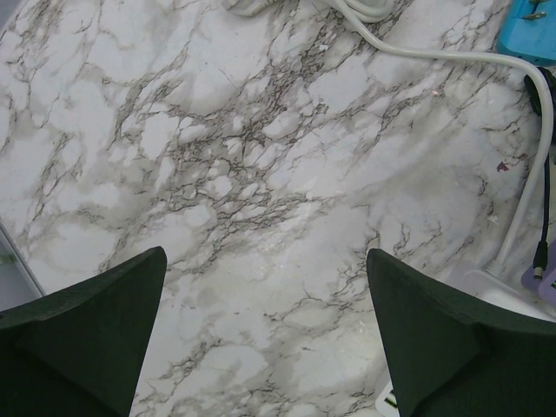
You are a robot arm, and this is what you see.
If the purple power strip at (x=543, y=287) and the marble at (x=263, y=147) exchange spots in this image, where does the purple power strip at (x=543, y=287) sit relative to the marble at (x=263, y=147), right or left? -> left
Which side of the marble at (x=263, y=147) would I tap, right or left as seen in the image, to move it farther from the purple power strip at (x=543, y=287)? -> right
